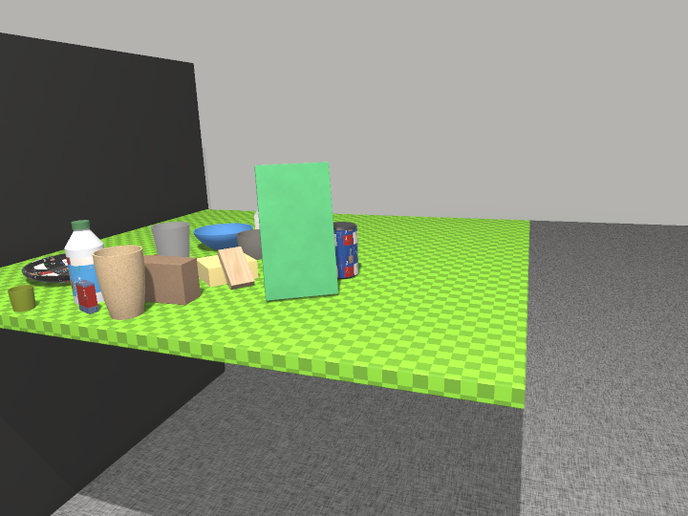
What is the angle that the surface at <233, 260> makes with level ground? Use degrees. 42
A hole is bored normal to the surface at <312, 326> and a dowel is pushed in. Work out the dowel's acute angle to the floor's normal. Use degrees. 0
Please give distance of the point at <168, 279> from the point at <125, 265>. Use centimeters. 10
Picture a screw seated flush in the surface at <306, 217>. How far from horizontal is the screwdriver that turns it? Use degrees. 12
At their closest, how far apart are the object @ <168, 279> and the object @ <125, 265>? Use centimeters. 2
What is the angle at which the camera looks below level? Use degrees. 15
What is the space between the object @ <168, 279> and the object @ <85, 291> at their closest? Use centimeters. 7
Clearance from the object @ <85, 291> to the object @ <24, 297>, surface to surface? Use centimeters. 9
